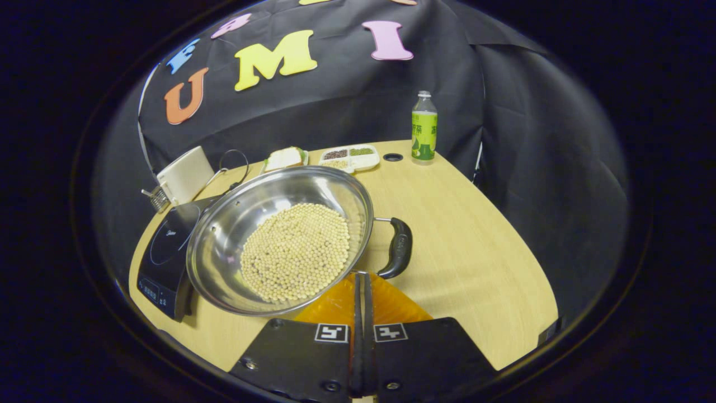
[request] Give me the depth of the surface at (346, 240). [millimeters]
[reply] roughly 232 mm
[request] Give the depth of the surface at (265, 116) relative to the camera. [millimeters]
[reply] roughly 578 mm
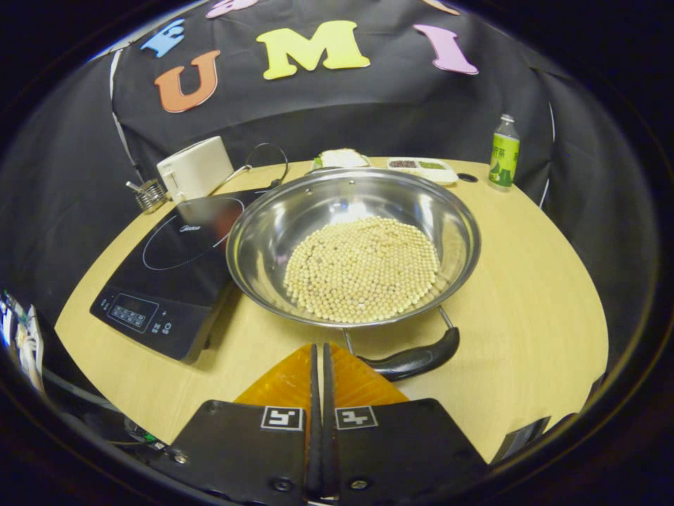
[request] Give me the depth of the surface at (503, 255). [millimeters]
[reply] roughly 265 mm
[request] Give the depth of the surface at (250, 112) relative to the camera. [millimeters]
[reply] roughly 602 mm
